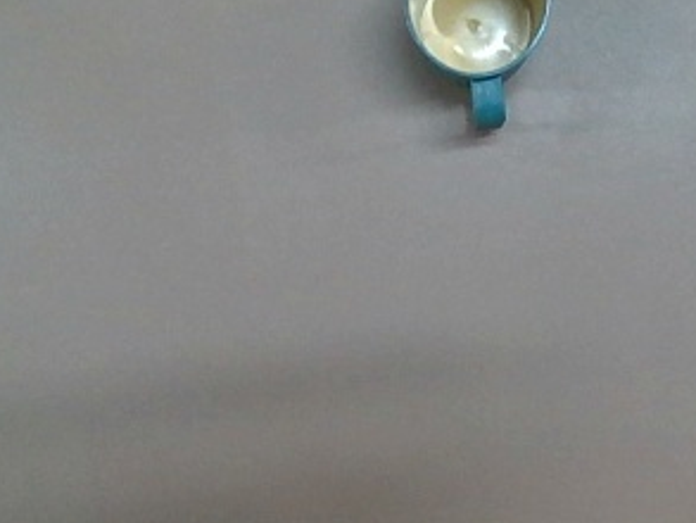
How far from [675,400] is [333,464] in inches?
9.70

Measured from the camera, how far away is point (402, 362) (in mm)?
640

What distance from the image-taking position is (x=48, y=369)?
2.214 feet

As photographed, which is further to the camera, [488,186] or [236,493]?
[236,493]

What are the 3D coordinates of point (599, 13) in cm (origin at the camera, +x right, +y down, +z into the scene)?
(16.4, -16.0, 60.4)

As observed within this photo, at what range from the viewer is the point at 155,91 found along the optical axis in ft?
2.126

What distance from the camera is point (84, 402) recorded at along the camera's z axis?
673 mm

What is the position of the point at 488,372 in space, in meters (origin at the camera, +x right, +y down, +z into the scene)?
(0.098, 0.077, 0.632)

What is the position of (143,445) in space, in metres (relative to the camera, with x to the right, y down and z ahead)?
(-0.146, 0.134, 0.670)

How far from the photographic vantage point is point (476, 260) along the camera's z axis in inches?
24.69

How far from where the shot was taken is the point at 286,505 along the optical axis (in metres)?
0.660

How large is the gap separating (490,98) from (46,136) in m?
0.302

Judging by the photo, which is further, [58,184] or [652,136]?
[58,184]

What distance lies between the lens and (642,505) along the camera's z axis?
0.624 metres

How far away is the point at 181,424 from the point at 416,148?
256 mm

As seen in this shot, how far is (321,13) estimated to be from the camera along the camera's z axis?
2.063 feet

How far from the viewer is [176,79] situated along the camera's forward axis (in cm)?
64.5

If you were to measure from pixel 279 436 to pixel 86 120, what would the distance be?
25.1 centimetres

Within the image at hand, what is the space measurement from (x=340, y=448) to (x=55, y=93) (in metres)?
0.307

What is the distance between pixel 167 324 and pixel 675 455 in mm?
369
